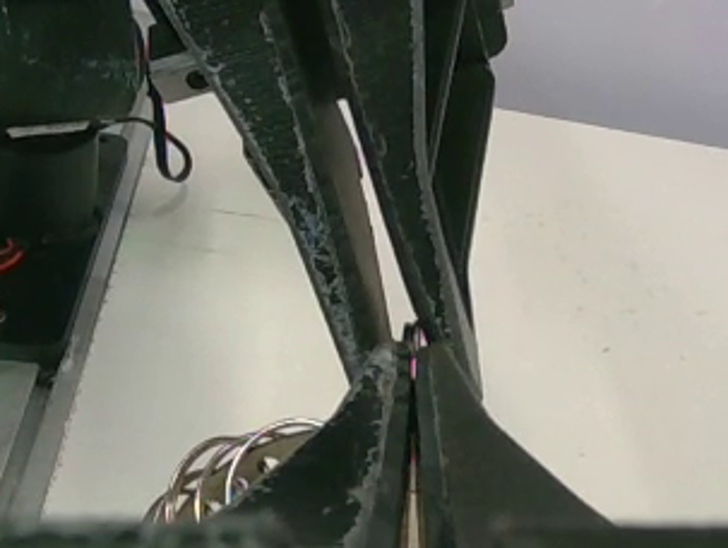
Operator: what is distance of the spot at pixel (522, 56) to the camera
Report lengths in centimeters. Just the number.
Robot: 78.9
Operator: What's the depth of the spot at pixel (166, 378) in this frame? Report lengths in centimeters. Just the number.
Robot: 44.2
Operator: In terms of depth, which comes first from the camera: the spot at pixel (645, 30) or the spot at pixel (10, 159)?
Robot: spot at pixel (10, 159)
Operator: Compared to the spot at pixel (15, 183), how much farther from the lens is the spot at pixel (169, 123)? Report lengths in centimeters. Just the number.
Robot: 16.4
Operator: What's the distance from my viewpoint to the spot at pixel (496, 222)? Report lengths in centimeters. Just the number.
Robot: 61.3
